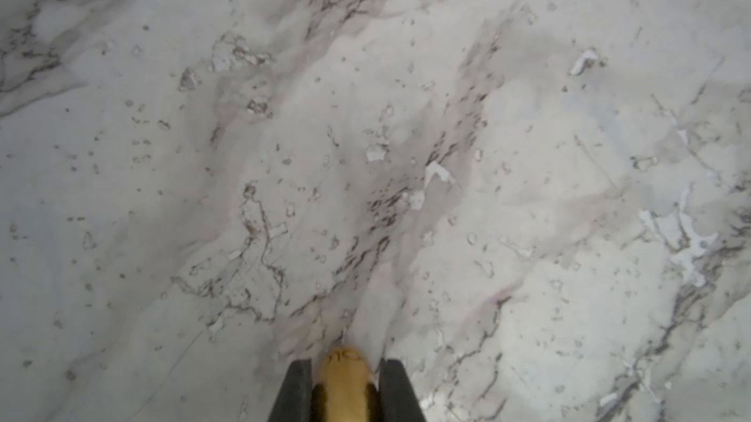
tool tip to the gold cap near x=345, y=406, distance please
Measure in centimeters.

1.9 cm

